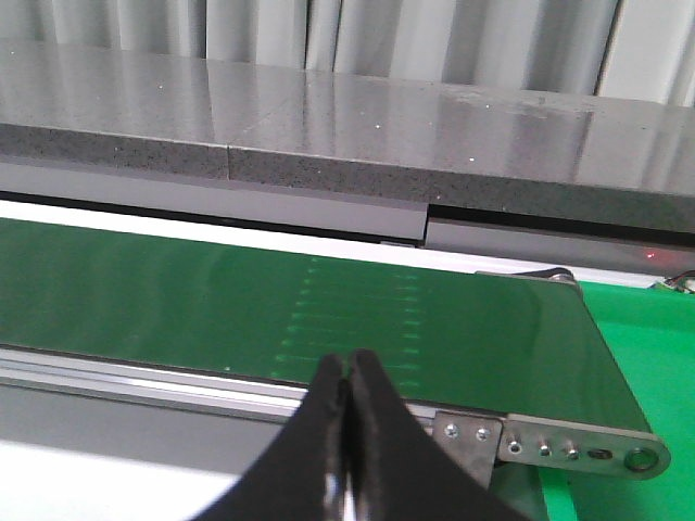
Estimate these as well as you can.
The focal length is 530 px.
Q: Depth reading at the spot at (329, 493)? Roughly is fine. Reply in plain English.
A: The depth of the spot at (329, 493) is 66 millimetres.
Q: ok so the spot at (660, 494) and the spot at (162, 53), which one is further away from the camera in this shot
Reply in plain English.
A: As for the spot at (660, 494) and the spot at (162, 53), the farther away is the spot at (162, 53).
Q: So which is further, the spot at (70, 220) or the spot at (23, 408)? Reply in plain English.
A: As for the spot at (70, 220) and the spot at (23, 408), the farther away is the spot at (70, 220).
